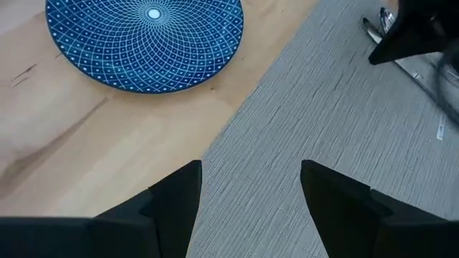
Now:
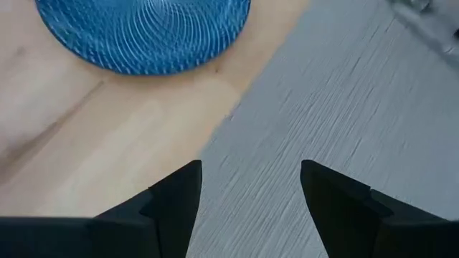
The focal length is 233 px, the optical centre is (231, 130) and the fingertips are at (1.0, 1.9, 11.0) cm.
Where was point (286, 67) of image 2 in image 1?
[275, 86]
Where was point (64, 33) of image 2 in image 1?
[73, 51]
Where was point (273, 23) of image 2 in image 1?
[263, 46]
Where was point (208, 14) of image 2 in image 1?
[204, 38]
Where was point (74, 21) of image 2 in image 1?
[81, 41]
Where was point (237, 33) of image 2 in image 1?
[230, 55]
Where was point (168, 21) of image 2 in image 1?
[168, 43]
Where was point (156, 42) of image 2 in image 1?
[157, 62]
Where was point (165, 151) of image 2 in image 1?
[164, 162]
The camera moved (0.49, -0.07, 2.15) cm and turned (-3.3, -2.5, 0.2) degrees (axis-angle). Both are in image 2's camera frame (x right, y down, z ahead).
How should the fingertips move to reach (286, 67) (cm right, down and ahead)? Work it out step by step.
Same point in image 1: (275, 86)
Lens distortion: small
With the camera's turn undone = (275, 86) rotated by (3.3, 2.5, -0.2) degrees = (286, 71)
Disparity in y = 71 − 67 = 4 px, too small to triangulate
Depth ≈ 27.5 cm
Right of the camera = (x − centre x) × depth / focal length = (286 − 231) × 27.5 / 233 = 6.5 cm
Down from the camera = (y − centre y) × depth / focal length = (67 − 130) × 27.5 / 233 = -7.4 cm
Offset = (right, down, depth) − fingertips = (6.5, -7.4, 27.5) − (1.0, 1.9, 11.0) = (5.5, -9.3, 16.5) cm
Is that point where the fingertips would close? no
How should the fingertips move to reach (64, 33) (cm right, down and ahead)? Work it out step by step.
Same point in image 1: (73, 51)
Lens distortion: small
With the camera's turn undone = (73, 51) rotated by (3.3, 2.5, -0.2) degrees = (84, 39)
Disparity in x = 84 − 64 = 20 px
Pixels from centre = 84 − 231 = -147 px
Depth = (focal length × move right − pixels from centre × move ahead) / disparity = (233 × 0.49 − (-147) × 2.15) / 20 = (114.17 − (-316.05)) / 20 = 430.22 / 20 = 21.5 cm
Right of the camera ≈ -15.6 cm
Down from the camera ≈ -9.2 cm
Offset = (right, down, depth) − fingertips = (-15.6, -9.2, 21.5) − (1.0, 1.9, 11.0) = (-16.6, -11.1, 10.5) cm
Is that point where the fingertips would close? no
